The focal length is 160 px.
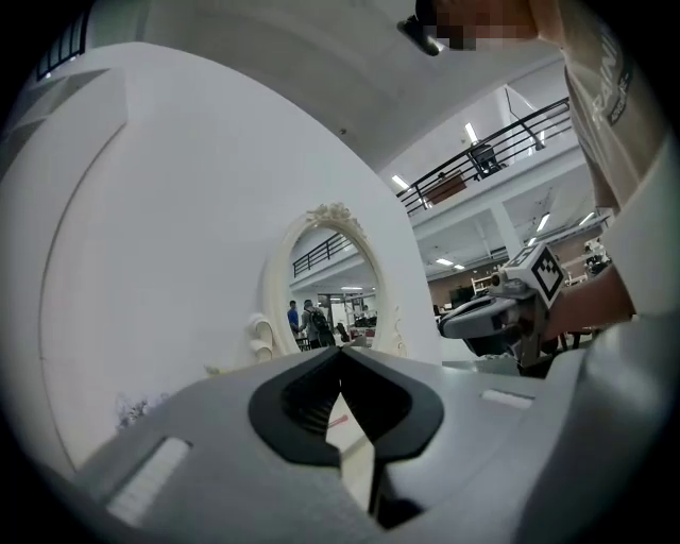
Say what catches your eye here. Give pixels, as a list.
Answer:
- mirror (334,286)

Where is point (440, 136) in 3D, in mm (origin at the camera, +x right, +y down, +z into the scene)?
(2999, -4042, 3551)

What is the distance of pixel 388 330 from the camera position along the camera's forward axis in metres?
0.684

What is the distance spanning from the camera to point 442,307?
5.737 m

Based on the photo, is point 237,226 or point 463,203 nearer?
point 237,226

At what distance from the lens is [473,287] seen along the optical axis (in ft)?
17.397

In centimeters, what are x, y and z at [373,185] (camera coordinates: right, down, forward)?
(25.1, -66.1, 115.8)

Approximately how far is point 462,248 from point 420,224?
2249 mm

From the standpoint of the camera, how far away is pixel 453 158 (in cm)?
270.9

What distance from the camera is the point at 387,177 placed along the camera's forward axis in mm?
5121

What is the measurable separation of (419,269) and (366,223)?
63.2 cm

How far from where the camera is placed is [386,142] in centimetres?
397.7

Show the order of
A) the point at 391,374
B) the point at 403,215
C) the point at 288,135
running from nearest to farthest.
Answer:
1. the point at 391,374
2. the point at 288,135
3. the point at 403,215

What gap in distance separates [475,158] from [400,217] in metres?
3.176

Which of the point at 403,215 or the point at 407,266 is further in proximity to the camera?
the point at 403,215

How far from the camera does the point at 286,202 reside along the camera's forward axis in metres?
0.578

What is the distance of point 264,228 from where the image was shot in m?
0.494

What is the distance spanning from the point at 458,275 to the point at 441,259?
1.739 m
